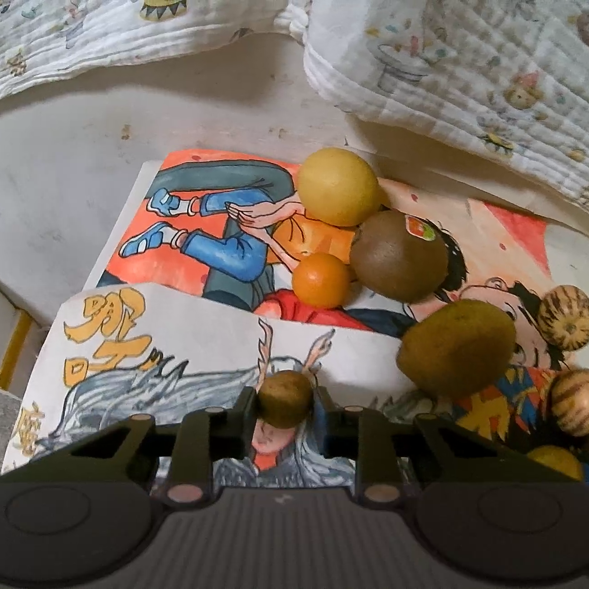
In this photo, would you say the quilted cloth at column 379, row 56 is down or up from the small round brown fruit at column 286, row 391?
up
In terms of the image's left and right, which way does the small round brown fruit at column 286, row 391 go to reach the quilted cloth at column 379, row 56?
right
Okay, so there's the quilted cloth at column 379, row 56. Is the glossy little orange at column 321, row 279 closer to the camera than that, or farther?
farther
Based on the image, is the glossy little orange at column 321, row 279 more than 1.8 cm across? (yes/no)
Yes.
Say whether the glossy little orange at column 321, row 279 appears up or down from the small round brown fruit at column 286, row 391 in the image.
up
